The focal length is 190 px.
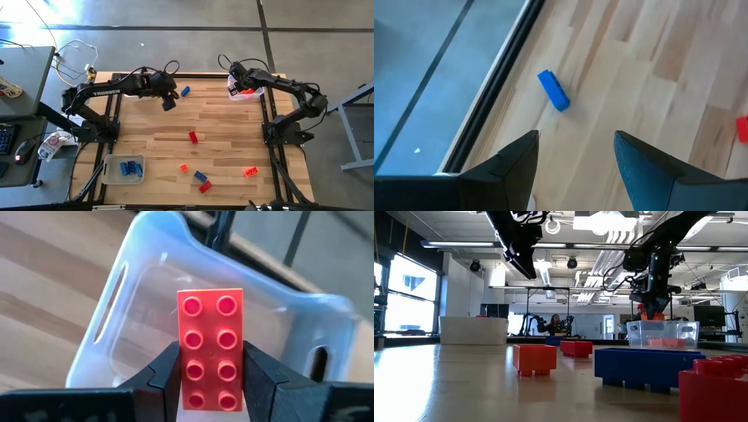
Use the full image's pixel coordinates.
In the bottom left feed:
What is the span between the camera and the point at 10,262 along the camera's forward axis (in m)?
0.16

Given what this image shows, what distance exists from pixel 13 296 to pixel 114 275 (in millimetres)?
120

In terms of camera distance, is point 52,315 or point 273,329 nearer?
point 52,315

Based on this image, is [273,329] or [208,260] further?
[273,329]

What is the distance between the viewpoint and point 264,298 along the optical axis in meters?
0.23

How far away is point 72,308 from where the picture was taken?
177 mm

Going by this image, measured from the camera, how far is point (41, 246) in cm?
17.1

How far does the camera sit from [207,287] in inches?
8.48

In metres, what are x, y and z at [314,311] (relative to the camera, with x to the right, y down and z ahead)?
(0.141, -0.007, 0.215)

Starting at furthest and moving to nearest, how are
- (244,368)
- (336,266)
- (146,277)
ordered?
(336,266)
(146,277)
(244,368)

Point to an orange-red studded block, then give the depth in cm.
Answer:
(210, 328), 9.3 cm

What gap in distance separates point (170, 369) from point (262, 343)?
0.626 feet

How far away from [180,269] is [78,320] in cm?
11.3

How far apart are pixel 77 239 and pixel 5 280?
0.225 feet

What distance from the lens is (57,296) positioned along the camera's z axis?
0.17 m

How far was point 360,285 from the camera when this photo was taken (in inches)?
42.14

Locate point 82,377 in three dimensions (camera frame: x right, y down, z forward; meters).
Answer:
(-0.102, 0.057, 0.177)

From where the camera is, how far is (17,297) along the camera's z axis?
0.16 m

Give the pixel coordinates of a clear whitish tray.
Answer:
(116, 345)
